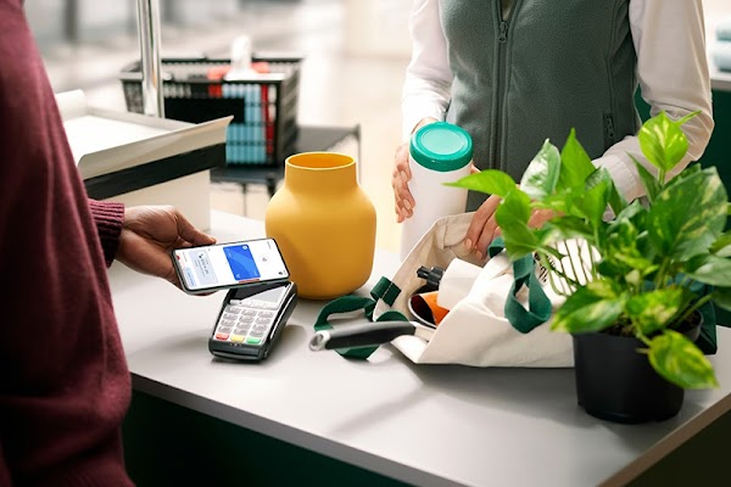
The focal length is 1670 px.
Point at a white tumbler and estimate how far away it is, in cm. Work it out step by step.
Position in the image: (430, 177)
Endpoints: (405, 258), (450, 123)
Span in pixels = sqrt((450 - 405)**2 + (258 - 123)**2) = 142 px
Actual span ~ 19.6 cm
Distance = focal length * actual span / span in pixels = 1670 * 19.6 / 142 = 230.5 cm
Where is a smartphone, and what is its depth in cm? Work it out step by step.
Position in the image: (229, 266)
Endpoints: (176, 270), (283, 261)
Span in pixels = sqrt((283 - 176)**2 + (270 - 261)**2) = 107 px
Actual span ~ 14.2 cm
Distance = focal length * actual span / span in pixels = 1670 * 14.2 / 107 = 221.6 cm
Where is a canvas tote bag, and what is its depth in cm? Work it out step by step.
Position in the image: (475, 315)
Endpoints: (331, 301), (570, 337)
Span in pixels = sqrt((570 - 331)**2 + (337 - 301)**2) = 242 px
Actual span ~ 29.3 cm
Distance = focal length * actual span / span in pixels = 1670 * 29.3 / 242 = 202.2 cm
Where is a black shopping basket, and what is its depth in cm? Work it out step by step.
Position in the image: (230, 98)
Endpoints: (121, 73), (296, 121)
Span in pixels = sqrt((296 - 121)**2 + (121 - 73)**2) = 181 px
Actual span ~ 38.4 cm
Distance = focal length * actual span / span in pixels = 1670 * 38.4 / 181 = 354.3 cm
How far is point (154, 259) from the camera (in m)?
2.216
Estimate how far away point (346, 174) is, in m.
2.247
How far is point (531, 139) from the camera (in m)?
2.529
